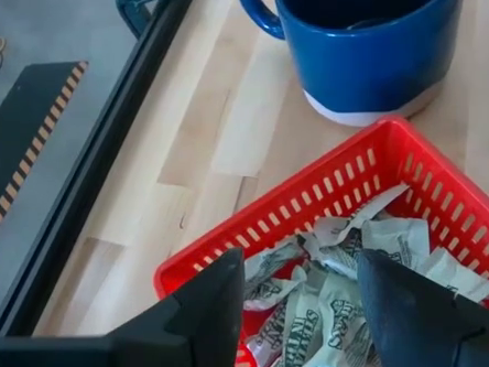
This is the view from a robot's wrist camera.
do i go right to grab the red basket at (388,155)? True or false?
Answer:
True.
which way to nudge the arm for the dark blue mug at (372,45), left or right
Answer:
right
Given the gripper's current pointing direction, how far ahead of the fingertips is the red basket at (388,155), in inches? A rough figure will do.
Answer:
4
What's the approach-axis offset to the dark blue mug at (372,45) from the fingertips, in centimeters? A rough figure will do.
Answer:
10
